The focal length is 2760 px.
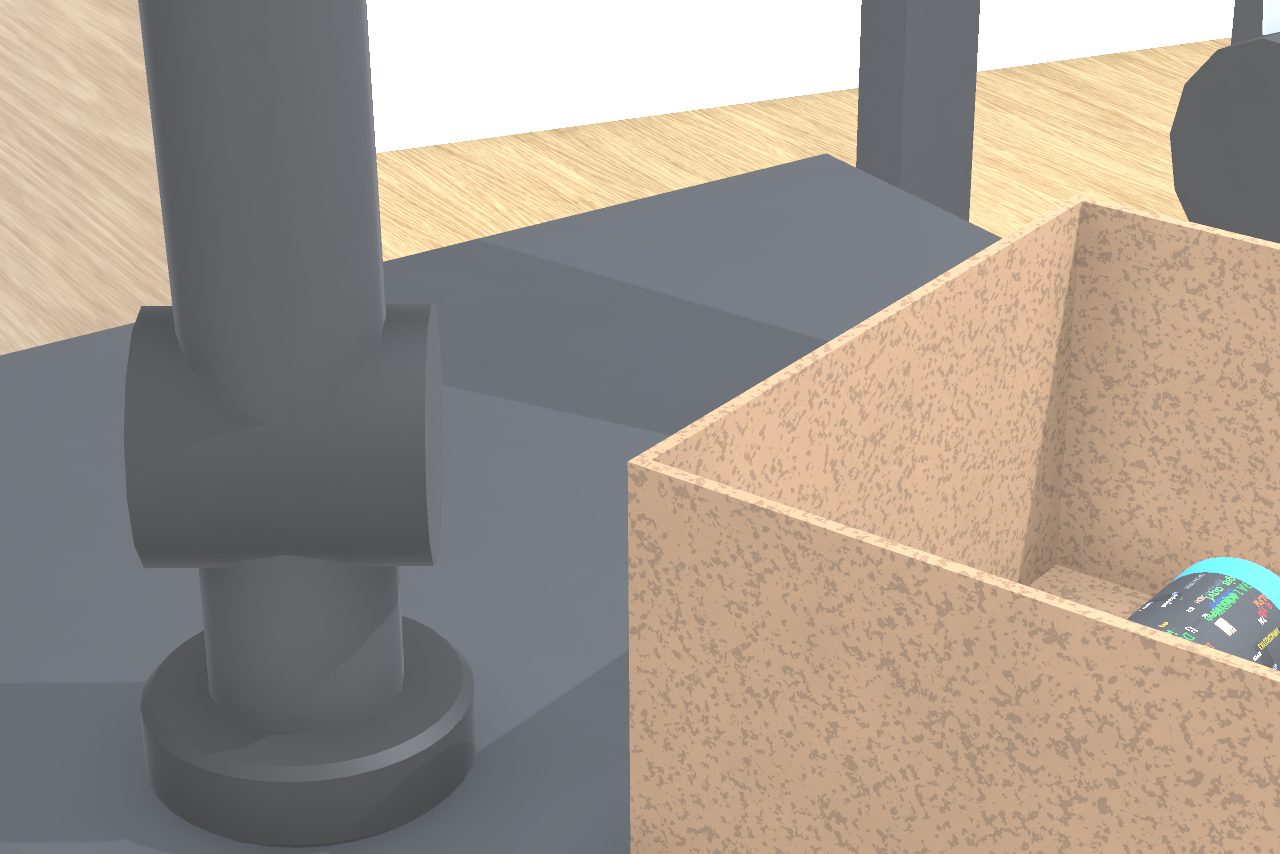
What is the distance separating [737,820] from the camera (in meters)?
0.93

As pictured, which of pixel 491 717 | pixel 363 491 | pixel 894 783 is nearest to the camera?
pixel 894 783

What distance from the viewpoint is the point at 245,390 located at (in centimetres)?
94.1

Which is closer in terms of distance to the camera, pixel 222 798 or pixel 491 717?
pixel 222 798

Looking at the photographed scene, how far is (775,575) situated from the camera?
0.88 meters

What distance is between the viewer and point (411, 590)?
1172 millimetres

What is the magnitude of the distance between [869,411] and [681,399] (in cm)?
33.3

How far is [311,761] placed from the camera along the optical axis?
0.99 meters

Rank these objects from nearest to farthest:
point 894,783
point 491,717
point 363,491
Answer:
1. point 894,783
2. point 363,491
3. point 491,717

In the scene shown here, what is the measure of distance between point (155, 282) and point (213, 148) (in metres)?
1.67

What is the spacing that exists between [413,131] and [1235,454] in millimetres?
2551

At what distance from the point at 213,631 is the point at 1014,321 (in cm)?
33.6

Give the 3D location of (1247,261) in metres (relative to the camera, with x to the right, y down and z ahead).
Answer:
(0.237, -0.064, 1.074)

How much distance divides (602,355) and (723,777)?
486 millimetres

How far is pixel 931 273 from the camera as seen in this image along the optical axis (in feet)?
4.86

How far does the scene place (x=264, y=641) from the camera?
0.99 meters

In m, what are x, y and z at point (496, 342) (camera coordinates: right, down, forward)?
(-0.073, -0.043, 1.401)

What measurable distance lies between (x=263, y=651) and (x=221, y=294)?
14.4 centimetres

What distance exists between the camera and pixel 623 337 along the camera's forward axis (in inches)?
55.37

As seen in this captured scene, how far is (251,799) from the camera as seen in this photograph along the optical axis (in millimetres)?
989

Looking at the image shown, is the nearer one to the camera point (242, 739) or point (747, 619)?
point (747, 619)

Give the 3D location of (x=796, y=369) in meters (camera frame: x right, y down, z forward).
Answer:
(0.055, -0.020, 0.966)

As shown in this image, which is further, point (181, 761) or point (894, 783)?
point (181, 761)
